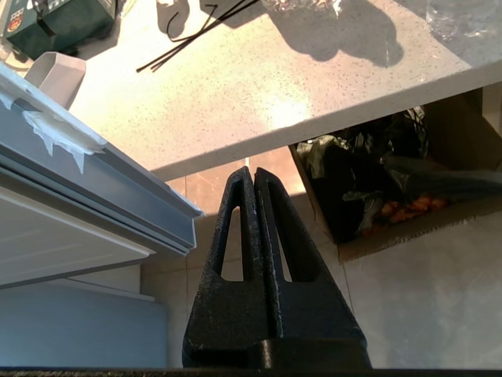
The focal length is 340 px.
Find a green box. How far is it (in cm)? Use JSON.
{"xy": [75, 19], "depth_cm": 65.2}
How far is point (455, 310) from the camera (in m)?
0.95
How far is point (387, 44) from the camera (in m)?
0.40
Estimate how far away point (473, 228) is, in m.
1.00
